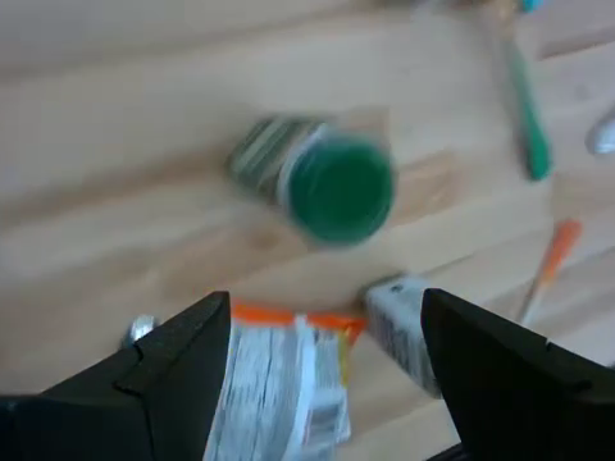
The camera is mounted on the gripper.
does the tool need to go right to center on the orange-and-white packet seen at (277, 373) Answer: No
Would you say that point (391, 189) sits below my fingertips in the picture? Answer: No
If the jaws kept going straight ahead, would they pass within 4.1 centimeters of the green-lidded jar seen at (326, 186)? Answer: Yes
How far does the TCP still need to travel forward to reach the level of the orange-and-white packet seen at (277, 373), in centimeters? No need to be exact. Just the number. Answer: 11
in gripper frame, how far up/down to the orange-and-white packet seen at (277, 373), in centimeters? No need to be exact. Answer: down by 11
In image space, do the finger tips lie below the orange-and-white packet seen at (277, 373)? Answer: No
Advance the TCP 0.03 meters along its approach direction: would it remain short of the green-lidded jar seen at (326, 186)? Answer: Yes
